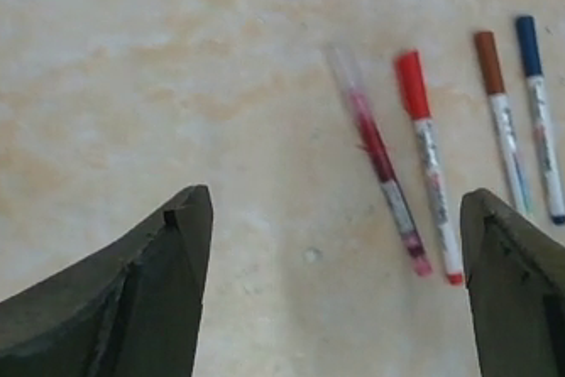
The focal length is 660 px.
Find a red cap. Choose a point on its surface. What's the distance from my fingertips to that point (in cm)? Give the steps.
Where the fingertips would meet: at (339, 206), depth ≈ 14.9 cm
Red cap: at (406, 65), depth ≈ 38.9 cm
Forward = object depth − fingertip depth = 38.9 − 14.9 = 24.0 cm
Right of the fingertips ≈ 4.1 cm
Down from the fingertips ≈ -5.2 cm
Distance = √(forward² + right² + down²) = √(24.0² + 4.1² + (-5.2)²) = 24.9 cm
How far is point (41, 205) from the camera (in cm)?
29.7
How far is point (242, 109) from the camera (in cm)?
34.7
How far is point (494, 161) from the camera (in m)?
0.42
